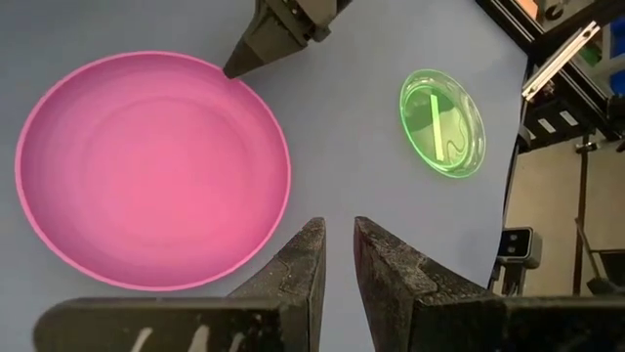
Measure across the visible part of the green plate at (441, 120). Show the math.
Real size ≈ 15.7 cm
Edge pixels: (417, 72), (468, 175)
Apparent size = √((468 − 417)² + (175 − 72)²) = 115 px
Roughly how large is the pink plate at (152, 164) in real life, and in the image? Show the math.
Real size ≈ 18.7 cm
Edge pixels: (152, 52), (152, 289)
Apparent size = 289 − 52 = 237 px
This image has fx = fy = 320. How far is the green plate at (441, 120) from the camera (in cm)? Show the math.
Distance = focal length × real size / apparent size = 320 × 15.7 / 115 = 43.7 cm
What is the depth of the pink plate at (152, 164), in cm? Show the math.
Distance = focal length × real size / apparent size = 320 × 18.7 / 237 = 25.2 cm
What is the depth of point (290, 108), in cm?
33.1
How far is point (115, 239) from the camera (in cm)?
22.3
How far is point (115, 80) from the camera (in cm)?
25.0
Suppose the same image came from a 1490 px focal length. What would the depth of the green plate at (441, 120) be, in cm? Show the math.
Distance = focal length × real size / apparent size = 1490 × 15.7 / 115 = 203.4 cm
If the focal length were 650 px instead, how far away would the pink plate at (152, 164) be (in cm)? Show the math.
Distance = focal length × real size / apparent size = 650 × 18.7 / 237 = 51.3 cm
